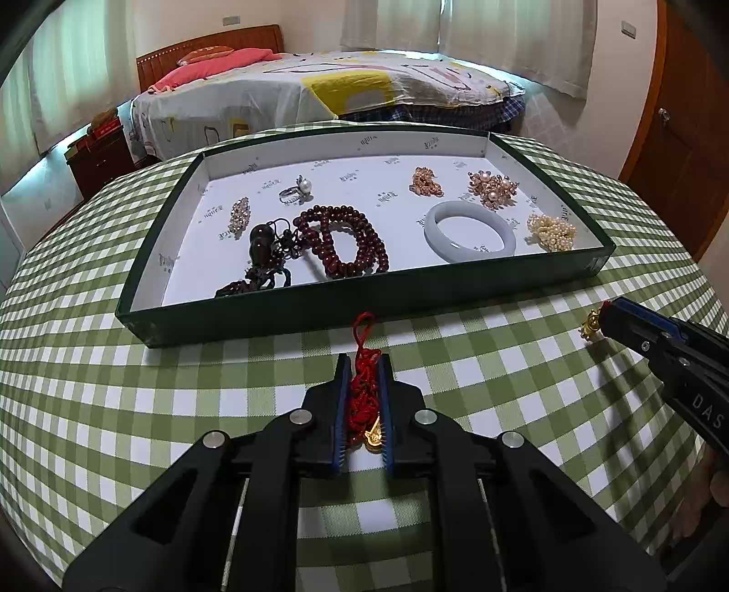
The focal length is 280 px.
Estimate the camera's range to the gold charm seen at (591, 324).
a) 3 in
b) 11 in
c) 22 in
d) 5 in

d

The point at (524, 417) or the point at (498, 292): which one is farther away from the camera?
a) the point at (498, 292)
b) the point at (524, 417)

a

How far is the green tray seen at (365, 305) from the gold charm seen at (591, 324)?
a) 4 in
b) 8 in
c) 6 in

c

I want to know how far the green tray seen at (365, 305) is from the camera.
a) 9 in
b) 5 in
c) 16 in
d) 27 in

b

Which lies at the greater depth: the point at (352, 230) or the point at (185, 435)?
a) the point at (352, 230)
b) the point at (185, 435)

a

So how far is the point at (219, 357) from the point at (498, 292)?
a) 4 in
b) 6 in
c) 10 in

b

